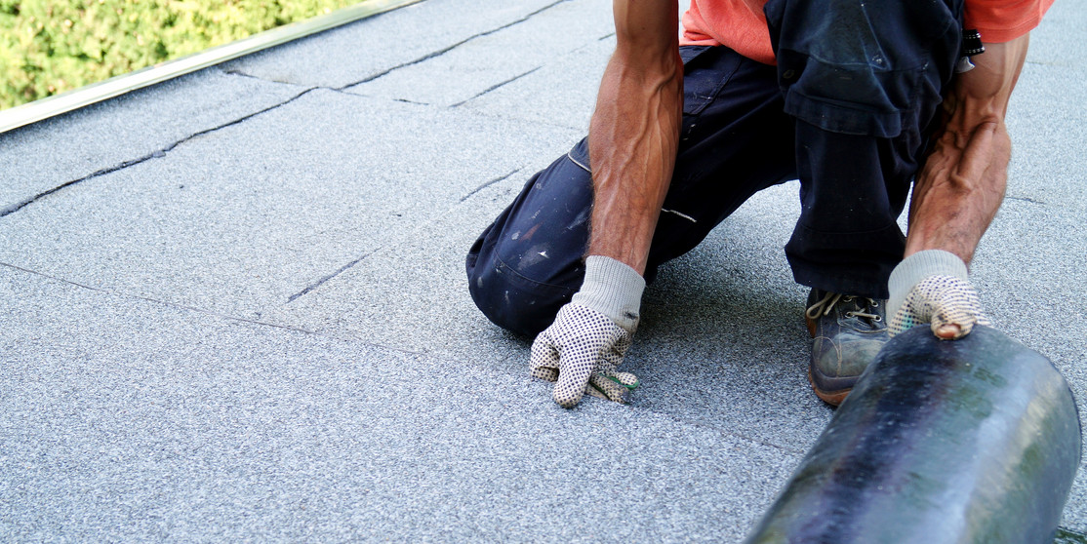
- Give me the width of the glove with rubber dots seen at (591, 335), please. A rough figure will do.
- About 10 cm.
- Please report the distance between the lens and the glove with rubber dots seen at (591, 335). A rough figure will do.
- About 160 cm.
